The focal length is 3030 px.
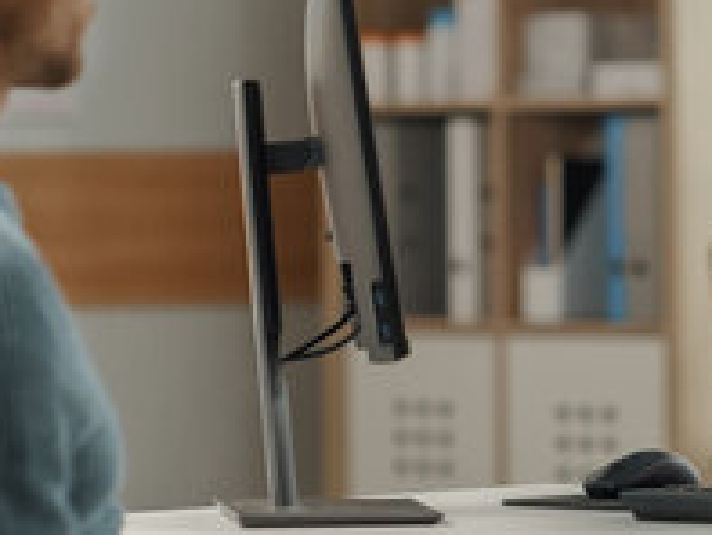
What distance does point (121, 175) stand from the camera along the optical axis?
5.73 metres

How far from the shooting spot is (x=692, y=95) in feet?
17.4

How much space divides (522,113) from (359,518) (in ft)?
9.74

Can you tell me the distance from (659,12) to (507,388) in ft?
2.41

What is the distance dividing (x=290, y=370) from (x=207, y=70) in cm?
66

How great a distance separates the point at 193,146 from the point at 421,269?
50 cm

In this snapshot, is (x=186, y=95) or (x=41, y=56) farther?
(x=186, y=95)

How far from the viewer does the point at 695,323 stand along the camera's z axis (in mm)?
5313

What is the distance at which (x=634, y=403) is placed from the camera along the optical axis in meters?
5.35

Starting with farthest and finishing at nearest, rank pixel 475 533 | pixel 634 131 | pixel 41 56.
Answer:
pixel 634 131
pixel 475 533
pixel 41 56

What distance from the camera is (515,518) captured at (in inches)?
103

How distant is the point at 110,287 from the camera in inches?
225

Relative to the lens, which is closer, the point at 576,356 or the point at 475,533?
the point at 475,533

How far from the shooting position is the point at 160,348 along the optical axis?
5.80 m

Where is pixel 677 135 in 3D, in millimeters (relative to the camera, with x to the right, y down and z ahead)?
(561, -230, 5276)

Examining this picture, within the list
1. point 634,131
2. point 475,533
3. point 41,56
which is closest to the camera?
point 41,56

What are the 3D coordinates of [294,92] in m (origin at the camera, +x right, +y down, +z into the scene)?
(-0.12, -0.35, 6.01)

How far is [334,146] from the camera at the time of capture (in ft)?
8.65

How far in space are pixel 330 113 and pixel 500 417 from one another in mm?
2946

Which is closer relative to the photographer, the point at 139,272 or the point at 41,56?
the point at 41,56

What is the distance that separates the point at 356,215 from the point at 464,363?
295cm

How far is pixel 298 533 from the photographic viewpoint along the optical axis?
256 cm

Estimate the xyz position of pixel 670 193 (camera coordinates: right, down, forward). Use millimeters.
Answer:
(550, -130, 5286)
